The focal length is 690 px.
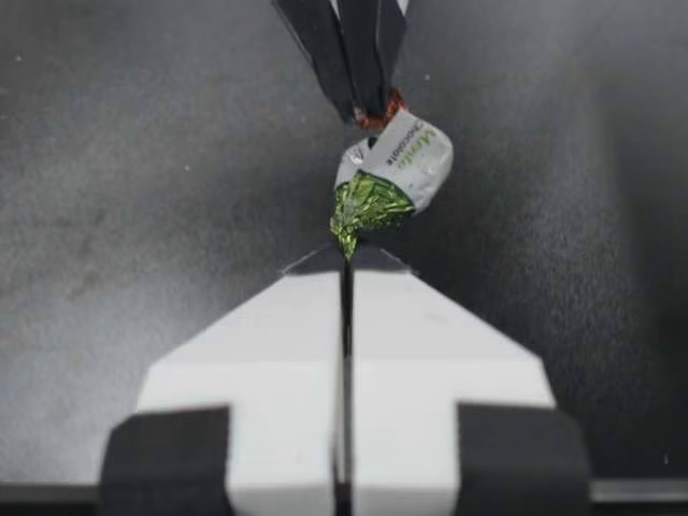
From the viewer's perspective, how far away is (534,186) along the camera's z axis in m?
0.397

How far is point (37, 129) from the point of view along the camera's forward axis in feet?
1.555

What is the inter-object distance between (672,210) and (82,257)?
1.149ft

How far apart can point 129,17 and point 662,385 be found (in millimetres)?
427

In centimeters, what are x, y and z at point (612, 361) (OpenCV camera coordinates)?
(14.0, 4.8, 35.3)

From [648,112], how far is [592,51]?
0.054 m

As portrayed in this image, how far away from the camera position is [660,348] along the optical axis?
0.352 metres

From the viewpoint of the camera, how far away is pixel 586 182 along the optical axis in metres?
0.393

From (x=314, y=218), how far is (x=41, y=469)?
0.210 metres

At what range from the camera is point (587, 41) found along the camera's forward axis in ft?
1.408

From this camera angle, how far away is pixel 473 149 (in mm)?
412

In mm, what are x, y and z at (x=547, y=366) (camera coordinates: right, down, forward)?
(108, 51, 358)

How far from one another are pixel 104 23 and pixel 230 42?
0.103m

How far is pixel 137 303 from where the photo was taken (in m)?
0.411

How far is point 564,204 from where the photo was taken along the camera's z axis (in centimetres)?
39.0

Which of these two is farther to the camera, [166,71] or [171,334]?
[166,71]

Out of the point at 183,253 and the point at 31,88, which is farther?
the point at 31,88

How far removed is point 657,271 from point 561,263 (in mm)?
50

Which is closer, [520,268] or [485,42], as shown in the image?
[520,268]

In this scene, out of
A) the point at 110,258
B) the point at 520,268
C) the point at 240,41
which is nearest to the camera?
the point at 520,268

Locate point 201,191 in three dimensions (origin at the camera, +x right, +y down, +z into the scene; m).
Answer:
(-0.088, -0.048, 0.433)

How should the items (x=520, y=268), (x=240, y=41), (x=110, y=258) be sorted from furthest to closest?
(x=240, y=41) > (x=110, y=258) > (x=520, y=268)

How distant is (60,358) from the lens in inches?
15.96
